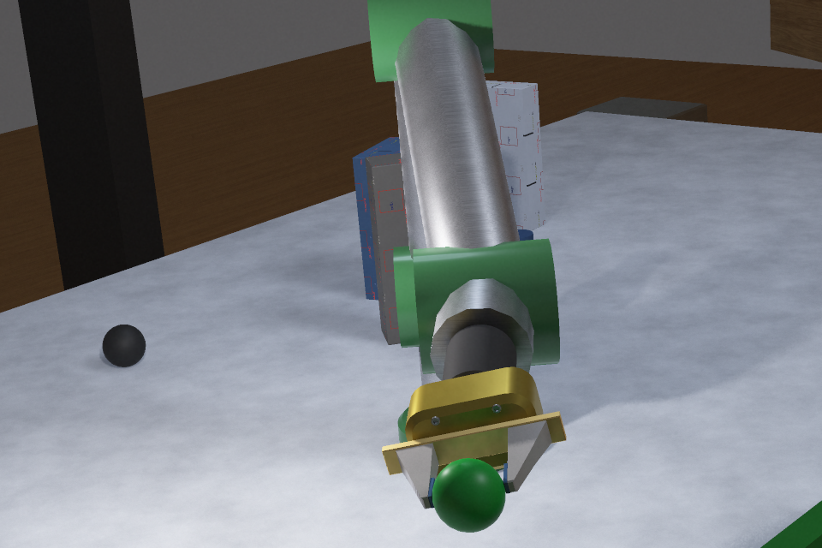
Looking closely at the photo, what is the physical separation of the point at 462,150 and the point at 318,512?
1.084ft

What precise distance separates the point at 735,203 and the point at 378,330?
0.573 m

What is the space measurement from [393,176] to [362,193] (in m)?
0.158

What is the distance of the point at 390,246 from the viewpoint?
4.947 ft

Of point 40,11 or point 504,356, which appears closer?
point 504,356

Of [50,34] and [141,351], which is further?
[50,34]

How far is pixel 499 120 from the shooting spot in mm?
1859

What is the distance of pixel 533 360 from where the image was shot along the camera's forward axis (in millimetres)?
979

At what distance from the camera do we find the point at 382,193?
1491 millimetres

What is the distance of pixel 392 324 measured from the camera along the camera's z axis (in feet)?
5.024

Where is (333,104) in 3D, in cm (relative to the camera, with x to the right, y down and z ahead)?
(-32.2, -70.2, 639.6)

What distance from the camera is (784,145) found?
7.171 ft

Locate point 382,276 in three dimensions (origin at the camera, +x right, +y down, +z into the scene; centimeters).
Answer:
(-2.8, 0.3, 151.6)

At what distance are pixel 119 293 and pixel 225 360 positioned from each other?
0.961 feet

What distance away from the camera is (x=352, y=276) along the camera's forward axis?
1.767 m

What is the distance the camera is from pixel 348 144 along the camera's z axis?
565.9 centimetres

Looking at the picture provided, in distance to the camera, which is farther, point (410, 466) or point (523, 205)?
point (523, 205)
